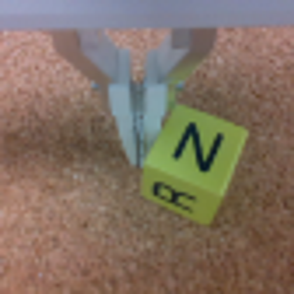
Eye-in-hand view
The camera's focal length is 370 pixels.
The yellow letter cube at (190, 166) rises 3.8 cm from the table.
